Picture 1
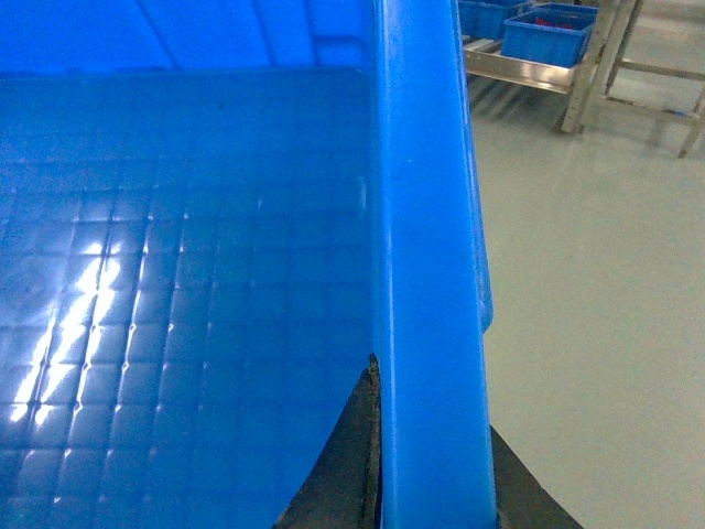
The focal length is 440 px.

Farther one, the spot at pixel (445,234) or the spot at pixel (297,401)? The spot at pixel (297,401).
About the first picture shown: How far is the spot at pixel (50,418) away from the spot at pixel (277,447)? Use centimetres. About 12.0 cm.
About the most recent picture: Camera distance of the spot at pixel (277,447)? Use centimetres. About 21.2 cm.
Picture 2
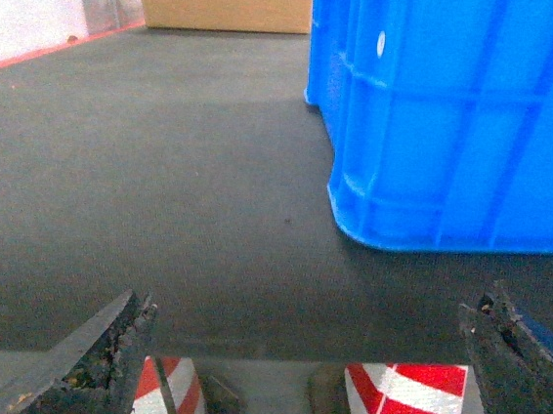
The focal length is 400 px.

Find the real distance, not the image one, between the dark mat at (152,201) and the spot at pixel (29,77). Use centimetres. About 49.0 cm.
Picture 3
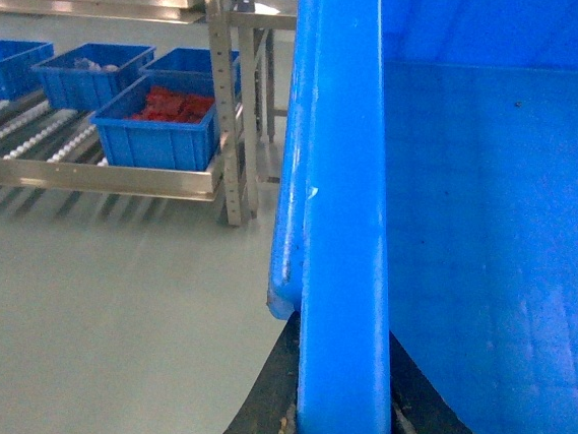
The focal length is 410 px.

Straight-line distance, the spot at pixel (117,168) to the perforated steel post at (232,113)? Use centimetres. About 38.7 cm.
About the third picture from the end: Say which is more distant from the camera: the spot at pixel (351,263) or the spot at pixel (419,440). The spot at pixel (351,263).
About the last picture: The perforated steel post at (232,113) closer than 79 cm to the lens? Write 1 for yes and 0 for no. 0
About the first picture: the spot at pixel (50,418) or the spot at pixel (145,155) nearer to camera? The spot at pixel (50,418).
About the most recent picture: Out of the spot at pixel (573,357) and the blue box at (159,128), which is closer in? The spot at pixel (573,357).
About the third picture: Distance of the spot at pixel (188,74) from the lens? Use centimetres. About 155.7 cm.
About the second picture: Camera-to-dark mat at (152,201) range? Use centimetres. About 28.1 cm.
